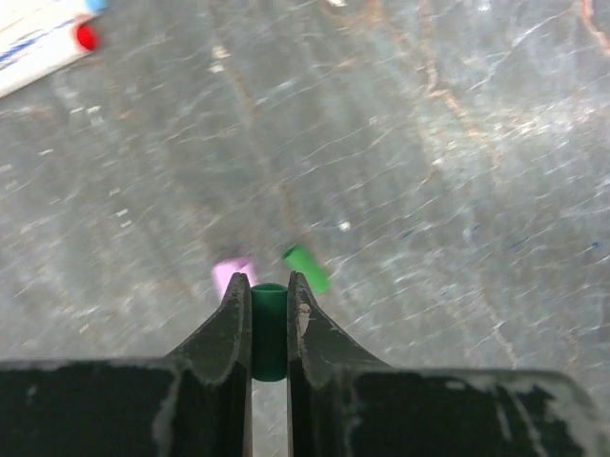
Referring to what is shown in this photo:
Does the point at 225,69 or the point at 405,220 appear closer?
the point at 225,69

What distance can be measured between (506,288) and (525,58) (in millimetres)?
119

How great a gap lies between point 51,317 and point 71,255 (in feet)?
0.193

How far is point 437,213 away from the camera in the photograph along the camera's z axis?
222mm

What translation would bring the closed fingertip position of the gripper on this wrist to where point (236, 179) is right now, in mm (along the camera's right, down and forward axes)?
(-26, -46, 77)

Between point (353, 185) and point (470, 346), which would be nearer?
point (353, 185)

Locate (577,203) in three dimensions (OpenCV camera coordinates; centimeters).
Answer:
(13.5, -1.3, 21.3)

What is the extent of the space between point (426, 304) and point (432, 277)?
0.059ft

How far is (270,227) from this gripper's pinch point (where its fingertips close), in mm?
89

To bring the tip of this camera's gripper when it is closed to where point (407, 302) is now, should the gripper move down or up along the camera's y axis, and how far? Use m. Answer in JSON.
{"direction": "down", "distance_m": 0.024}

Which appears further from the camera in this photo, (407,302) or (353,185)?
(407,302)

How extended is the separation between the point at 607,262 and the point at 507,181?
71mm

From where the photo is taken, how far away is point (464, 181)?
214 mm

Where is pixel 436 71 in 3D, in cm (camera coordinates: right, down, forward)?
(6.0, -7.3, 19.4)

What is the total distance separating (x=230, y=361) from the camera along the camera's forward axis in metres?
0.074

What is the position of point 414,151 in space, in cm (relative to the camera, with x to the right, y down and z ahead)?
(5.4, -3.8, 21.0)

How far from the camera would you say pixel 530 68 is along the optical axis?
0.190m

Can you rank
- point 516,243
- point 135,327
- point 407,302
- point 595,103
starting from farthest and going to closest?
point 135,327
point 407,302
point 516,243
point 595,103

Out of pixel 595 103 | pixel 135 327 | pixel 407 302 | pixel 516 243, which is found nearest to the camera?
pixel 595 103

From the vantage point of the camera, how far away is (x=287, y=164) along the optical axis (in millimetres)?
219

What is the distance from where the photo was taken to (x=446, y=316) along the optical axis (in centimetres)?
24.7

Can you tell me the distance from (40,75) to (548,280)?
0.292 metres

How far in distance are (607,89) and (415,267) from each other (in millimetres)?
120

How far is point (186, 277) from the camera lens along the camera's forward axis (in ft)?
0.837

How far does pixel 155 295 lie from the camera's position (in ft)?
0.863

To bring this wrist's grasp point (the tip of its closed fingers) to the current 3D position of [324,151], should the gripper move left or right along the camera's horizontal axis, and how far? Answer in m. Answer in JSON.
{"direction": "right", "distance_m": 0.022}

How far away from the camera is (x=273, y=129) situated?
212mm
